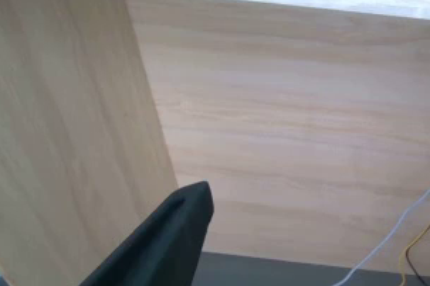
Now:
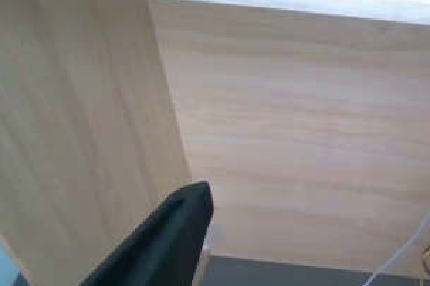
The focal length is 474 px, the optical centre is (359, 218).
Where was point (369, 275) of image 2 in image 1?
[349, 270]
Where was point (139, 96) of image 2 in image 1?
[117, 91]
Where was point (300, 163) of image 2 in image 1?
[281, 158]
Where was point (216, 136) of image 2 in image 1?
[197, 131]
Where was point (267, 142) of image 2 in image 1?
[248, 137]
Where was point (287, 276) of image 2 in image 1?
[272, 272]
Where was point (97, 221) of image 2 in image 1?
[72, 214]
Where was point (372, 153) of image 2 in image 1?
[352, 148]
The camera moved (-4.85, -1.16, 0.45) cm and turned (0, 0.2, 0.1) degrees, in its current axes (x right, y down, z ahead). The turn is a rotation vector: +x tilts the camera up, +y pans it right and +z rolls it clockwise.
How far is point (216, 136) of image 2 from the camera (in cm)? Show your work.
Match in image 1: (197, 131)
Lens distortion: small
Corrected for the turn = (197, 131) rotated by (0, -0.2, -0.1) degrees = (195, 131)
Disparity in x = 195 − 216 = -21 px
Pixels from centre = 195 − 359 = -164 px
Depth = (focal length × move right − pixels from centre × move ahead) / disparity = (474 × (-4.85) − (-164) × 0.45) / (-21) = (-2298.9 − (-73.8)) / (-21) = -2225.1 / (-21) = 106.0 cm
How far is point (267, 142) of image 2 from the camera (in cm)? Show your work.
Match in image 1: (248, 137)
Lens distortion: small
Corrected for the turn = (248, 137) rotated by (0, -0.2, -0.1) degrees = (246, 137)
Disparity in x = 246 − 267 = -21 px
Pixels from centre = 246 − 359 = -113 px
Depth = (focal length × move right − pixels from centre × move ahead) / disparity = (474 × (-4.85) − (-113) × 0.45) / (-21) = (-2298.9 − (-50.85)) / (-21) = -2248.05 / (-21) = 107.1 cm
